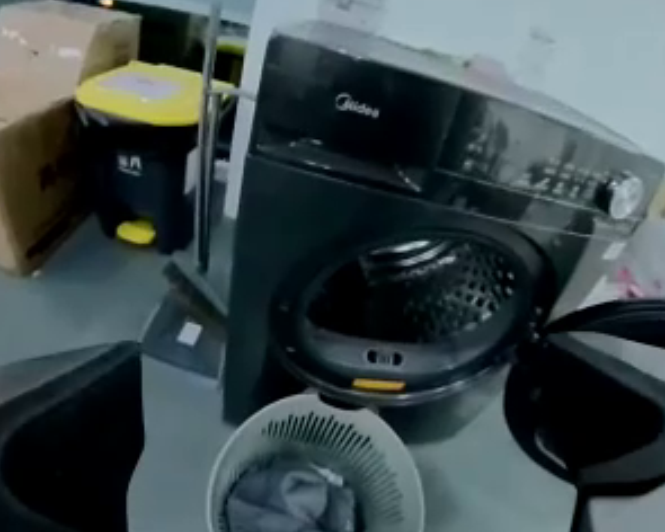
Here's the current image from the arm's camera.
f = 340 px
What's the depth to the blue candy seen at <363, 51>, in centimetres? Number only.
no blue candy visible

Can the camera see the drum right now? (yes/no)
yes

